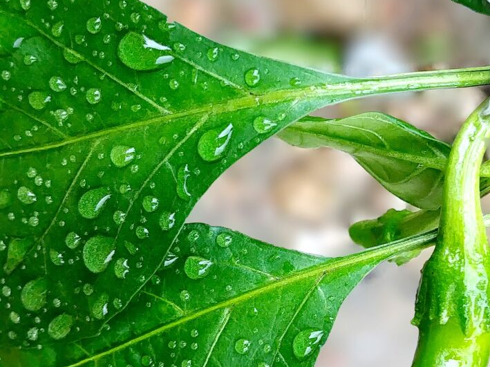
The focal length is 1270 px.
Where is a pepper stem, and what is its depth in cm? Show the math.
Position in the image: (464, 238)
Edges: (464, 331), (477, 108)
Size in pixels = √((477 − 464)² + (331 − 108)²) = 223 px
Real size ≈ 2.0 cm
Distance = focal length × real size / size in pixels = 1270 × 2.0 / 223 = 11.4 cm
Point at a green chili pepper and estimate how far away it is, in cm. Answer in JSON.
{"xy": [447, 318], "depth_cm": 11.0}
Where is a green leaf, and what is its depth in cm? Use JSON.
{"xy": [36, 141], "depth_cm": 11.7}
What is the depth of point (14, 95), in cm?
11.7
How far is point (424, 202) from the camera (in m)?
0.126
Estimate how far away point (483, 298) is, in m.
0.110
